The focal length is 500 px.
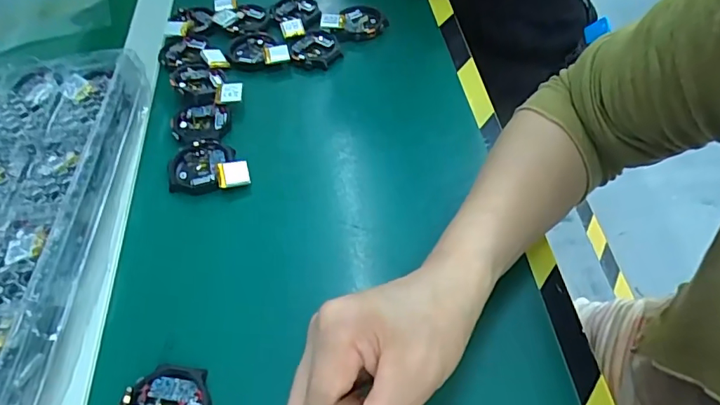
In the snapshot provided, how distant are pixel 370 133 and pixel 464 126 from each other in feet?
0.264

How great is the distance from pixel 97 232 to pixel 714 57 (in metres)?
0.384

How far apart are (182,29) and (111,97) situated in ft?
0.445

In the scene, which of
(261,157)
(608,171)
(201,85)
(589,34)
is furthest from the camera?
(589,34)

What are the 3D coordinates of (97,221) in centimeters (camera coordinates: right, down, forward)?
(-19.1, 1.4, 36.4)

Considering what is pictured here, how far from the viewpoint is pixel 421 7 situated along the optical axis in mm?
546

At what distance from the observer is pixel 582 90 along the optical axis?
324 mm

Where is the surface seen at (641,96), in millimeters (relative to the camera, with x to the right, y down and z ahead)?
(155, -59, 275)

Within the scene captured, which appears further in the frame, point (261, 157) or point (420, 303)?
point (261, 157)

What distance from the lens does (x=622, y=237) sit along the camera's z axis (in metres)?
1.139

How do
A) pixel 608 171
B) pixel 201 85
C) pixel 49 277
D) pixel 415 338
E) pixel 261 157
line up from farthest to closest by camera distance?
pixel 201 85 > pixel 261 157 > pixel 608 171 > pixel 49 277 > pixel 415 338

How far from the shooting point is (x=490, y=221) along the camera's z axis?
27.2 centimetres

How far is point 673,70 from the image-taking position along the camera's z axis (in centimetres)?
25.0

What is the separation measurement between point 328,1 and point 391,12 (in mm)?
75

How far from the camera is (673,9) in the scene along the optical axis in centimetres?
25.1

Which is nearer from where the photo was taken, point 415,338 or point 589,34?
point 415,338

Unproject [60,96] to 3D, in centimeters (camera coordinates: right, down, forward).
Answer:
(-24.6, -8.7, 40.9)

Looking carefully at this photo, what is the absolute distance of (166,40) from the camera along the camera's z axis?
49.4cm

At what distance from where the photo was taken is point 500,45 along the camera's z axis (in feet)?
2.128

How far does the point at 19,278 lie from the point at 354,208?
219 mm

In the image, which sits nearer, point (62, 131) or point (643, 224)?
point (62, 131)

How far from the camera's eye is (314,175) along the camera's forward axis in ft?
1.307

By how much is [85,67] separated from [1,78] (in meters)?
0.083
